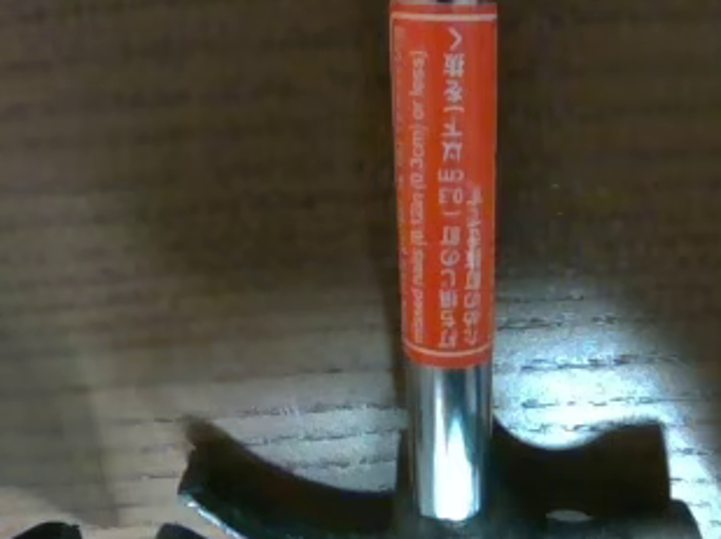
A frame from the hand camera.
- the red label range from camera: 6.7 cm.
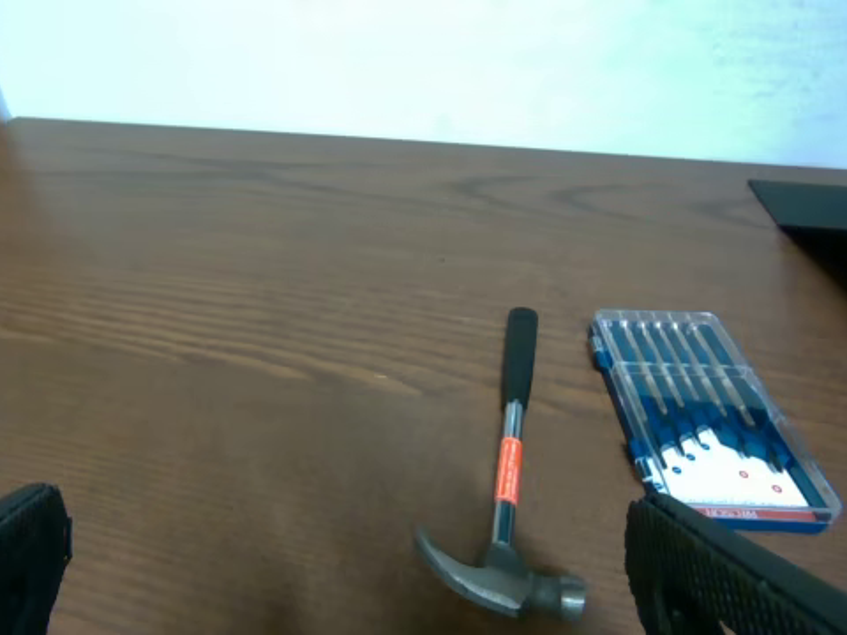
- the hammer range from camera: 21.1 cm.
